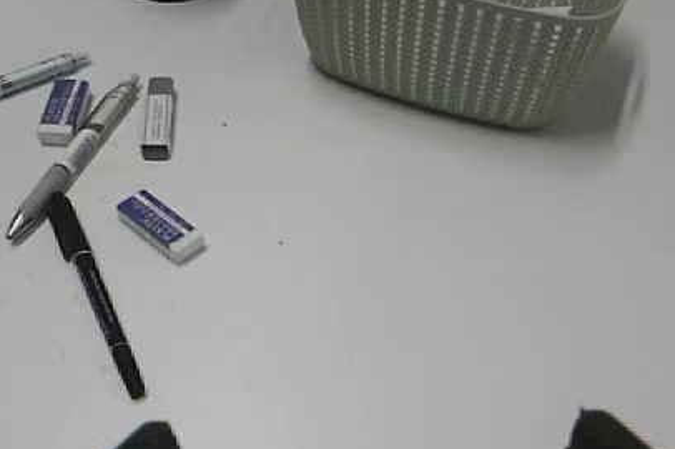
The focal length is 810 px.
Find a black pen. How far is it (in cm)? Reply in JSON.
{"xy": [98, 308], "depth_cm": 39.5}
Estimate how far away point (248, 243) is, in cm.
43.8
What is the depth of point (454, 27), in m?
0.46
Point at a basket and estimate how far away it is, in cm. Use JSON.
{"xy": [459, 25], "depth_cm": 45.6}
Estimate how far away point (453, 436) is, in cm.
37.5
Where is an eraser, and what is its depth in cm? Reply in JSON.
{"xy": [160, 223], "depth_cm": 42.7}
